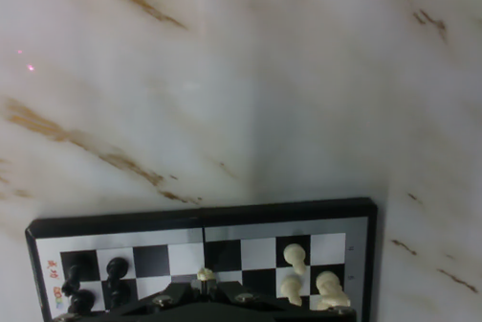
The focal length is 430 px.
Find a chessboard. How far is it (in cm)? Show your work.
Position in the image: (231, 240)
Opposite edges: (33, 265), (372, 257)
Size in the image = sqrt((372 - 33)^2 + (265 - 257)^2) = 339 px
Physical size: about 21.1 cm
Distance = focal length * physical size / size in the image = 430 * 21.1 / 339 = 26.8 cm
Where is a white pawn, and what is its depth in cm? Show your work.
Position in the image: (293, 252)
Opposite edges: (287, 246), (305, 267)
Size in the image = sqrt((305 - 287)^2 + (267 - 246)^2) = 28 px
Physical size: about 1.7 cm
Distance = focal length * physical size / size in the image = 430 * 1.7 / 28 = 26.1 cm
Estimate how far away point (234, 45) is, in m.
0.24
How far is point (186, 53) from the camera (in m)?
0.24
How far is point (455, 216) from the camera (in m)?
0.28
